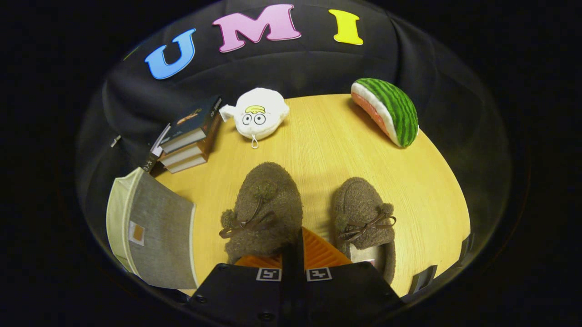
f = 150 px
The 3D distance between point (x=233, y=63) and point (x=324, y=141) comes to 57.6 cm.
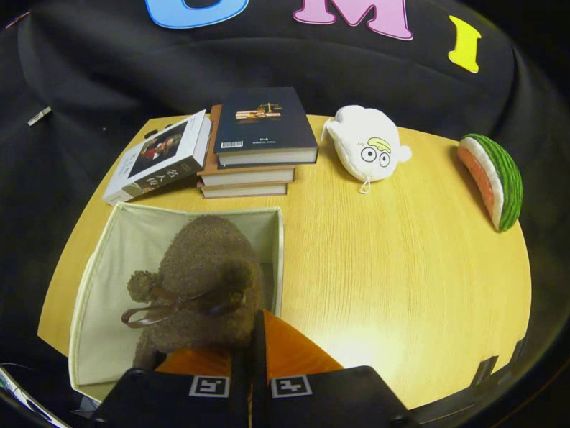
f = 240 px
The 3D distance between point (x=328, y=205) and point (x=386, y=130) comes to 21.8 cm.
